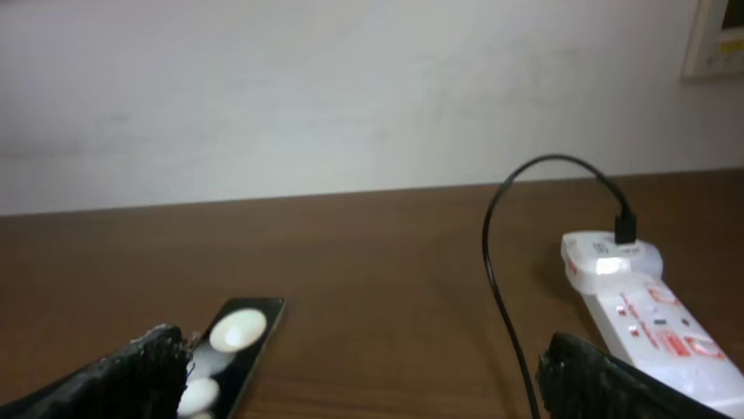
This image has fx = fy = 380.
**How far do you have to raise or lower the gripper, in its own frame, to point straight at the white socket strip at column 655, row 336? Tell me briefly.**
You'd move 13.3 centimeters down.

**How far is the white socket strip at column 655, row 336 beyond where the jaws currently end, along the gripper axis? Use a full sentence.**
The forward offset of the white socket strip at column 655, row 336 from the gripper's fingertips along the gripper's axis is 14.6 centimeters.

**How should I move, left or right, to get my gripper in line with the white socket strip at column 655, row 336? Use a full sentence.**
Relative to the end effector, the white socket strip at column 655, row 336 falls on the right.

